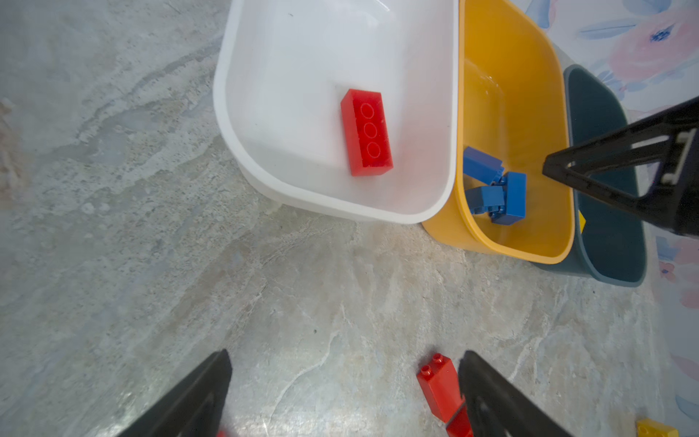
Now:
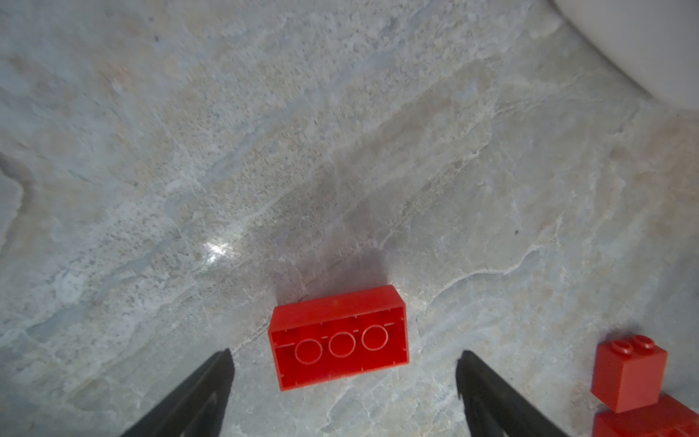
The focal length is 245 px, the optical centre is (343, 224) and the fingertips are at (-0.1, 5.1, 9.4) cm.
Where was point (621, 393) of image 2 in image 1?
[439, 407]
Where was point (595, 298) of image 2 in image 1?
[395, 344]
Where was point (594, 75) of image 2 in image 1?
[319, 217]
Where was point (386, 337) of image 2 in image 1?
out of view
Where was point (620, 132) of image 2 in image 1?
[353, 240]
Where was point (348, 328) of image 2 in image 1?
out of view
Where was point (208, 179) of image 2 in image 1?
out of view
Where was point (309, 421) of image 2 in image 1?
out of view
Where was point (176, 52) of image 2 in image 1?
out of view
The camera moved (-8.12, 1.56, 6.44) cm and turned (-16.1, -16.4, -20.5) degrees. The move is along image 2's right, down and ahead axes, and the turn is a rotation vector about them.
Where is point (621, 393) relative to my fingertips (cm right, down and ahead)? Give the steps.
In image 1: (439, 407)
Lens distortion: small
Without the rotation = (439, 407) rotated by (16.1, 16.4, 20.5) degrees = (446, 362)
Disparity in x = 446 - 621 = -175 px
Pixels from centre = 446 - 343 = 103 px
Depth = (focal length · move right - pixels from centre · move ahead) / disparity = (245 · (-8.12) - 103 · 6.44) / (-175) = (-1989.4 - 663.32) / (-175) = -2652.72 / (-175) = 15.2 cm
Right of the camera ≈ 17.3 cm
Down from the camera ≈ 9.8 cm
From the fingertips = (right, down, depth) - fingertips = (17.3, 9.8, 15.2) - (-0.1, 5.1, 9.4) = (17.4, 4.7, 5.8) cm
Would closing now pinch that exact spot? no
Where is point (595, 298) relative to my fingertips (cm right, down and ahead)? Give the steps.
In image 1: (395, 344)
Lens distortion: small
Without the rotation = (395, 344) rotated by (16.1, 16.4, 20.5) degrees = (430, 296)
Disparity in x = 430 - 595 = -165 px
Pixels from centre = 430 - 343 = 87 px
Depth = (focal length · move right - pixels from centre · move ahead) / disparity = (245 · (-8.12) - 87 · 6.44) / (-165) = (-1989.4 - 560.28) / (-165) = -2549.68 / (-165) = 15.5 cm
Right of the camera ≈ 16.0 cm
Down from the camera ≈ 4.4 cm
From the fingertips = (right, down, depth) - fingertips = (16.0, 4.4, 15.5) - (-0.1, 5.1, 9.4) = (16.1, -0.7, 6.1) cm
Would closing now pinch that exact spot? no
